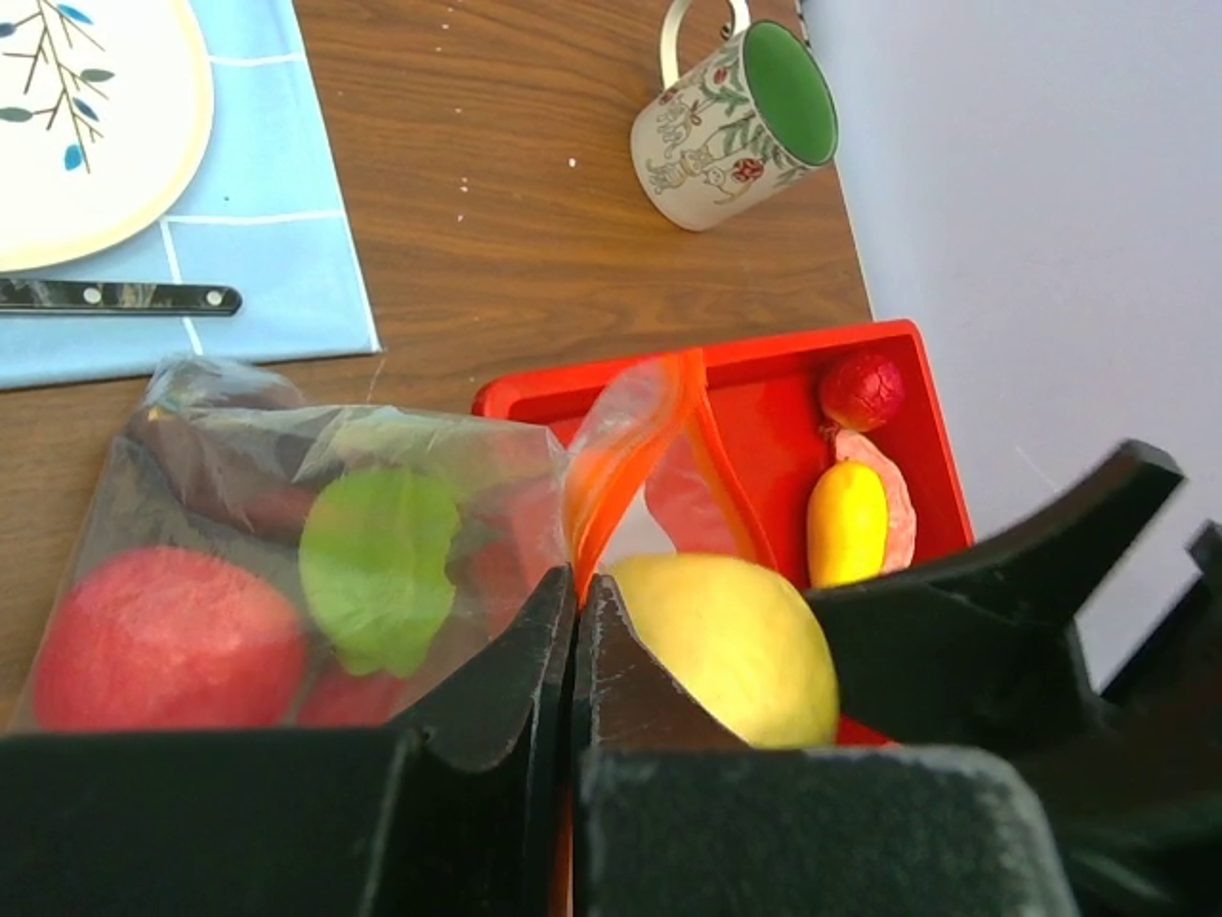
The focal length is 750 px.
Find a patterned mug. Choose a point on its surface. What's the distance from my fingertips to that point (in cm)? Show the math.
Where the fingertips would meet: at (582, 587), depth ≈ 14.8 cm
Patterned mug: at (736, 119), depth ≈ 47.1 cm
Forward = object depth − fingertip depth = 47.1 − 14.8 = 32.3 cm
Right of the fingertips ≈ 8.0 cm
Down from the fingertips ≈ -24.4 cm
Straight-line distance = √(forward² + right² + down²) = √(32.3² + 8.0² + (-24.4)²) = 41.3 cm
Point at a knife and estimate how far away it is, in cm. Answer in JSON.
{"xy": [115, 295], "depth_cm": 30.6}
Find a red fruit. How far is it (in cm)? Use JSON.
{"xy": [163, 640], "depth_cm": 24.2}
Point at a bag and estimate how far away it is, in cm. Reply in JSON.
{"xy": [231, 480], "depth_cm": 28.7}
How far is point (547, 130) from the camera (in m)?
0.490
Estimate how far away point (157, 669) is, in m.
0.239
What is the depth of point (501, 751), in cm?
6.7
